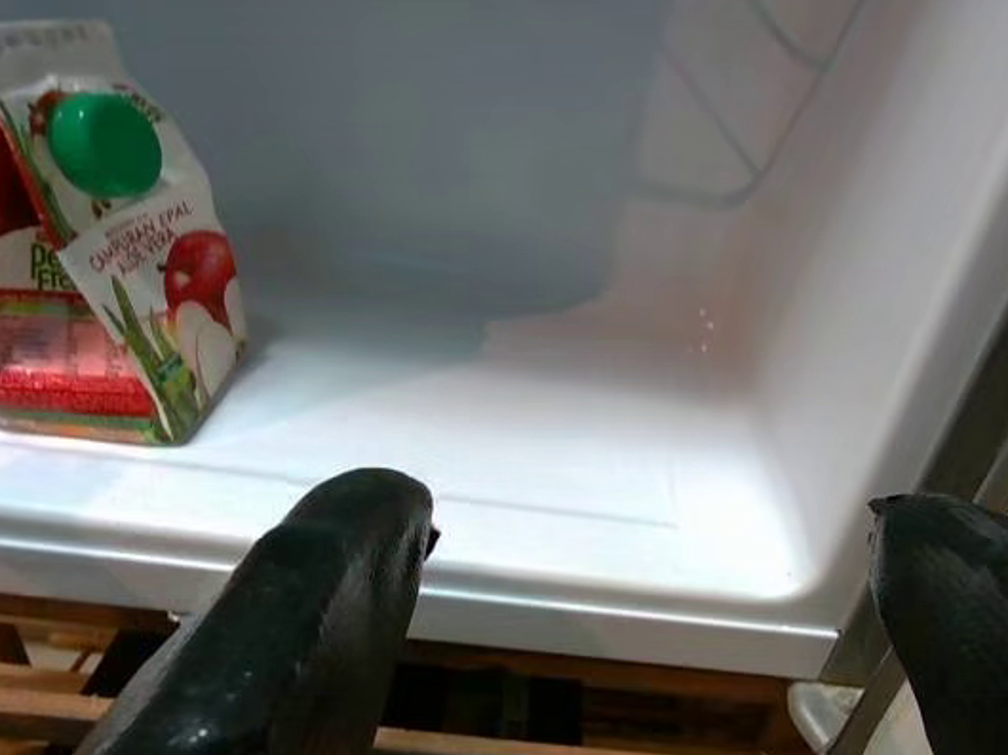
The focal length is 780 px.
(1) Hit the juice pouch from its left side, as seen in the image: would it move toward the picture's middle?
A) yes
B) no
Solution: A)
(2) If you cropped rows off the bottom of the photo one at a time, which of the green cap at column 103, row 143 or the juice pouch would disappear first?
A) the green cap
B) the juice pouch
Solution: B)
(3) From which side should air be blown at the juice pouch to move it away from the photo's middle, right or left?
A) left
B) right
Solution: B)
